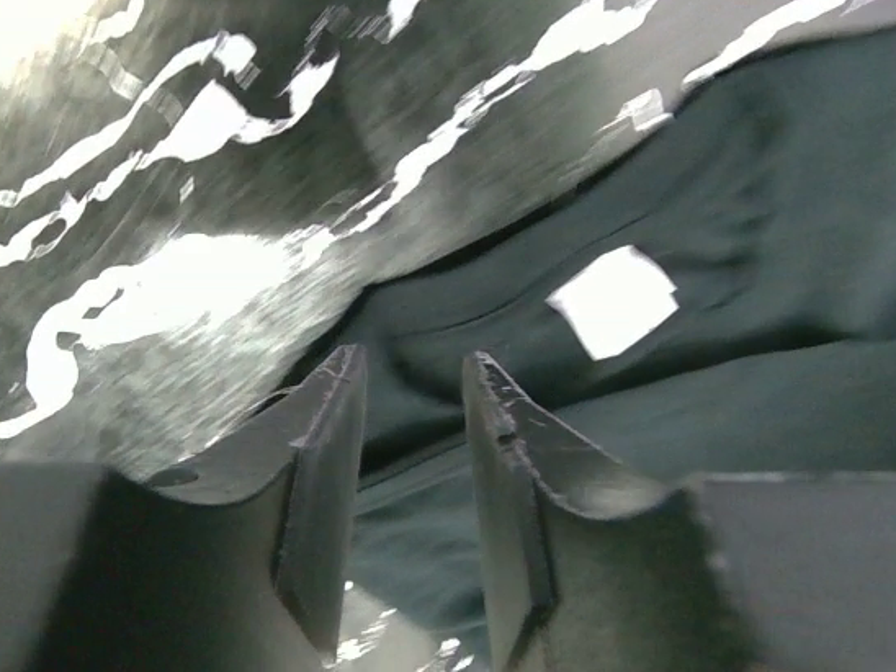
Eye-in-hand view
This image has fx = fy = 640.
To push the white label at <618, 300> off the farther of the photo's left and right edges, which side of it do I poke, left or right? right
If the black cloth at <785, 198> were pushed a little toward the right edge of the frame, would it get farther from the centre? yes
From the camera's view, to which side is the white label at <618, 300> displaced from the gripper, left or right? right
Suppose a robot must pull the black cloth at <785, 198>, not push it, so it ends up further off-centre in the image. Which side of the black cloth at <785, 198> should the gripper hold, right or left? right
